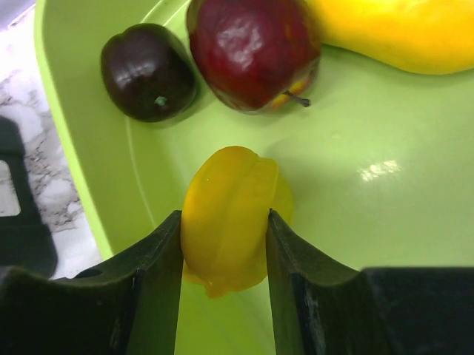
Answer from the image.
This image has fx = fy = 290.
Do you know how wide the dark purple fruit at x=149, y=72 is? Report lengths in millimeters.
About 57 millimeters
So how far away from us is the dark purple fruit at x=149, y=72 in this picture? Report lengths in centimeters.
About 18.3 centimeters
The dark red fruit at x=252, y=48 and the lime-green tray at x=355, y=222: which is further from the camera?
The lime-green tray
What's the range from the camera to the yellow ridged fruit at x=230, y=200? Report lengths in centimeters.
About 13.3 centimeters
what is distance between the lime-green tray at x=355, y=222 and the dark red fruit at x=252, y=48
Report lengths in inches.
About 4.9 inches
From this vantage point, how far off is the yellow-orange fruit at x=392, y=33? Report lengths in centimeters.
About 14.9 centimeters
